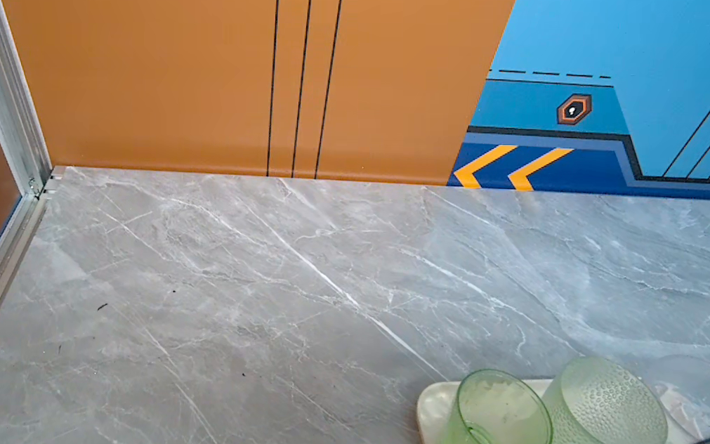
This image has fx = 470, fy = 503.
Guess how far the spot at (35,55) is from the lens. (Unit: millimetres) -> 548 mm.
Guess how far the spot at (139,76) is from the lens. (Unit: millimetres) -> 587 mm.
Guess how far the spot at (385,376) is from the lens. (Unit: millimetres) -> 485 mm.
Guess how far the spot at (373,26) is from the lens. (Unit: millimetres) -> 601 mm.
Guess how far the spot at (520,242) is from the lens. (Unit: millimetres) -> 672 mm.
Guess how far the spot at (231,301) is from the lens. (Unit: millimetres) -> 512 mm.
